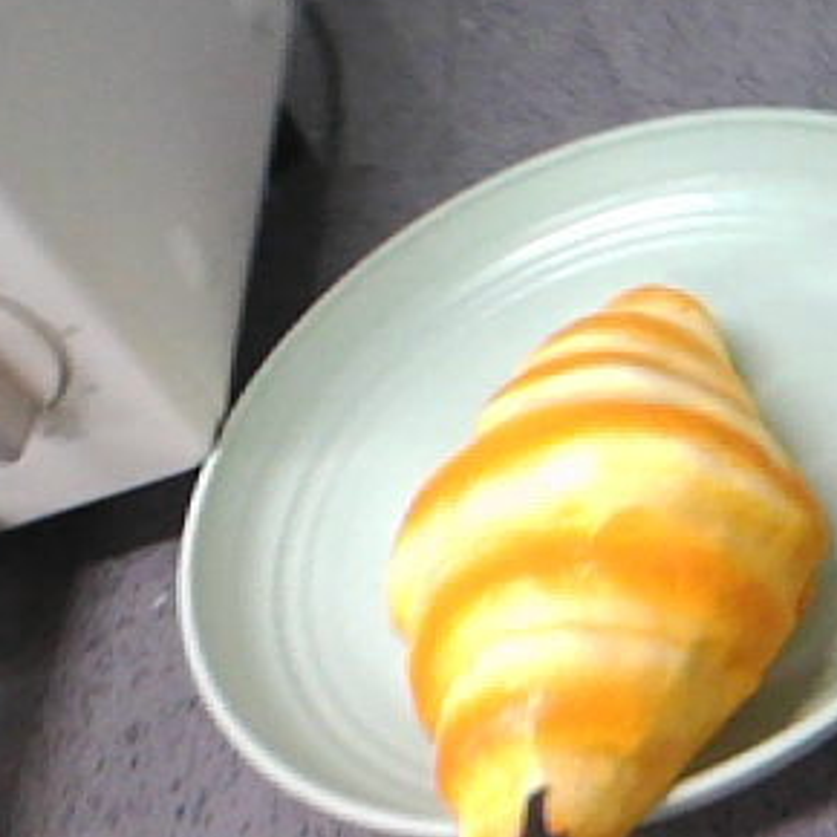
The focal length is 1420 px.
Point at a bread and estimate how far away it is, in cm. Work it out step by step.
Pixel: (604, 558)
Edge pixels: (440, 466), (733, 718)
Apparent size = √((733 − 440)² + (718 − 466)²) = 386 px
True size ≈ 7.0 cm
Depth = focal length × true size / apparent size = 1420 × 7.0 / 386 = 25.8 cm
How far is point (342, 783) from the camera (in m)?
0.283
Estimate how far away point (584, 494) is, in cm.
23.9
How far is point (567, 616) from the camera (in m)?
0.232
